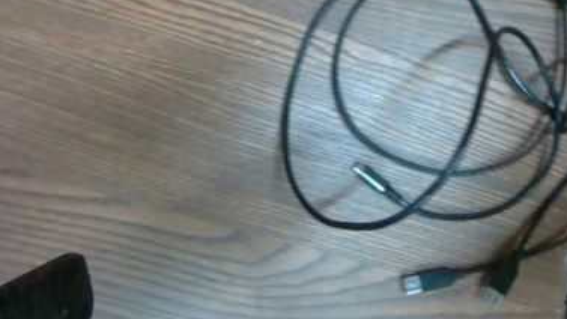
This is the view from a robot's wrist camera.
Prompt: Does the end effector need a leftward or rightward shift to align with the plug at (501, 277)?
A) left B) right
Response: B)

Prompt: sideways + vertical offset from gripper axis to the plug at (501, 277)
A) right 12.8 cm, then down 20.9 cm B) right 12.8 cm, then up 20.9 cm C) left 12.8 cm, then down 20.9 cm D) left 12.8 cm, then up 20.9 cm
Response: A)

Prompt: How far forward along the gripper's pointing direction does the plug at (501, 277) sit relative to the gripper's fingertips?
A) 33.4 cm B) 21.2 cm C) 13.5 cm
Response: B)

